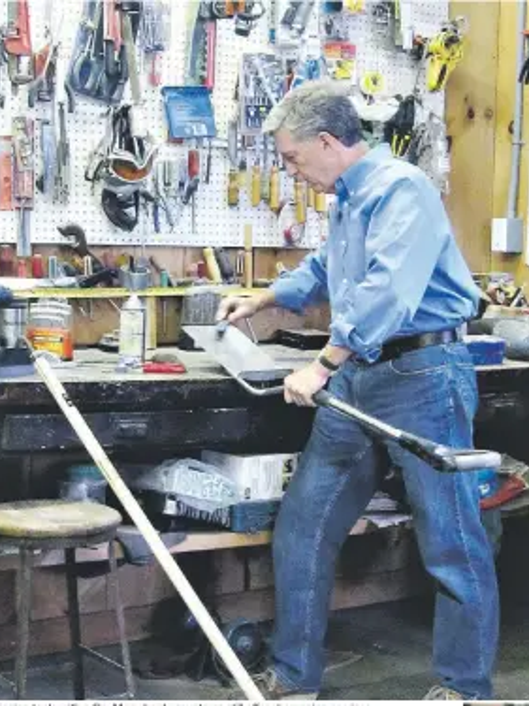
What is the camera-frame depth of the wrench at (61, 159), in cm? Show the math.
Edges: (64, 103), (61, 203)
Physical size across the view ~ 27.6 cm
Apparent size = sqrt((64 - 61)**2 + (203 - 103)**2) = 100 px
Focal length ~ 1320 px
Distance = focal length * physical size / apparent size = 1320 * 27.6 / 100 = 364.3 cm
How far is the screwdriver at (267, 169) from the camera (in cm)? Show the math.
Edges: (269, 136), (267, 203)
Physical size across the view ~ 20.3 cm
Apparent size = sqrt((269 - 267)**2 + (203 - 136)**2) = 67 px
Distance = focal length * physical size / apparent size = 1320 * 20.3 / 67 = 399.9 cm
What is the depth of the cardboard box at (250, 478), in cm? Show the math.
Edges: (201, 458), (298, 461)
Physical size across the view ~ 24.4 cm
Apparent size = sqrt((298 - 201)**2 + (461 - 458)**2) = 97 px
Distance = focal length * physical size / apparent size = 1320 * 24.4 / 97 = 332.0 cm
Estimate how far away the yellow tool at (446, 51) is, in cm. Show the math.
Edges: (443, 26), (443, 87)
Physical size across the view ~ 19.7 cm
Apparent size = 87 - 26 = 61 px
Distance = focal length * physical size / apparent size = 1320 * 19.7 / 61 = 426.3 cm
